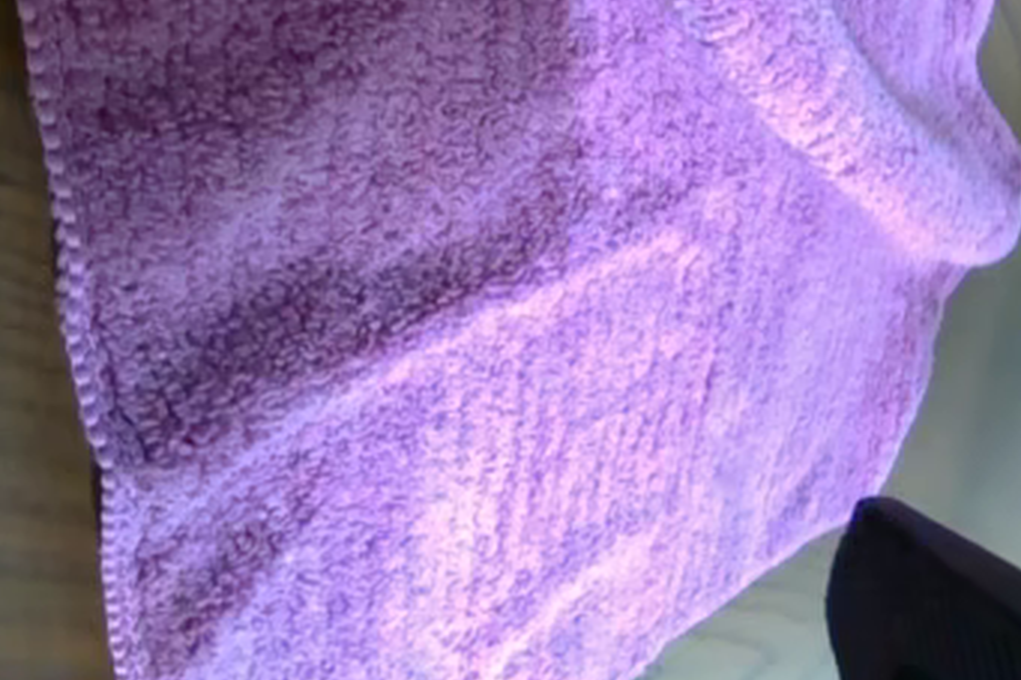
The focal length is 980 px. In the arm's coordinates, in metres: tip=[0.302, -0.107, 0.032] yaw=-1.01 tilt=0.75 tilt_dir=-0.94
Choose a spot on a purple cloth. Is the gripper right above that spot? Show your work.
Purple cloth: pixel (540, 166)
Going straight down, the gripper lands at: (157, 374)
Gap right in the image ≈ 0.070 m
Gap up in the image ≈ 0.010 m
Image right, in the arm's axes = (cos(yaw), sin(yaw)) = (cos(-1.01), sin(-1.01)) = (0.532, -0.847)
Image up, in the arm's axes = (-sin(yaw), cos(yaw)) = (0.847, 0.532)
Move = gap right * image right + gap up * image up = 0.070 * (0.532, -0.847) + 0.010 * (0.847, 0.532) = (0.046, -0.054) m
Goal = tip + move = (0.302, -0.107) + (0.046, -0.054) = (0.348, -0.161) m
Length of the move = sqrt(0.046^2 + (-0.054)^2) = 0.071 m
Lined up (within 0.02 m)? 0.071 >= 0.02, so no
